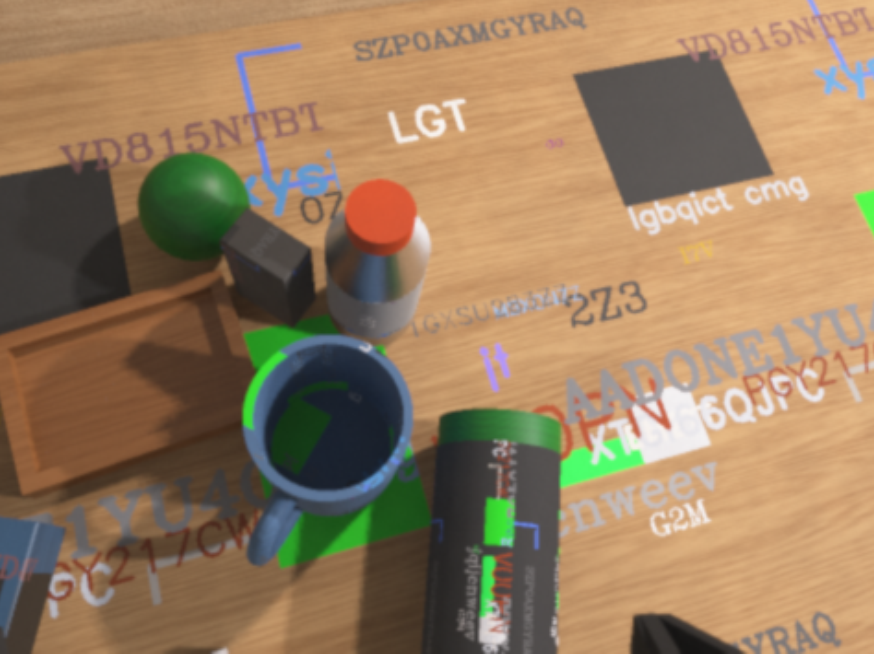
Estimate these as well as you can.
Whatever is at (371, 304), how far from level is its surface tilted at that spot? 90 degrees.
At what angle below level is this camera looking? 70 degrees.
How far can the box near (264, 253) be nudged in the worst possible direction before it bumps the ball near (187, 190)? 1 cm.
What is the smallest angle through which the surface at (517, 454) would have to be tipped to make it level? 6 degrees.
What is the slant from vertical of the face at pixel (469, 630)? 63 degrees.
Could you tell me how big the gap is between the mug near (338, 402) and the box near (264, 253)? 3 cm.
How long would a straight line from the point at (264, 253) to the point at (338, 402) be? 9 cm.
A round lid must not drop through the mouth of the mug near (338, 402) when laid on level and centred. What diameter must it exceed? 6 cm.
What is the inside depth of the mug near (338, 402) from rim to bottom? 8 cm.
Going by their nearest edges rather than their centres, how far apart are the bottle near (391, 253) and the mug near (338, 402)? 2 cm.
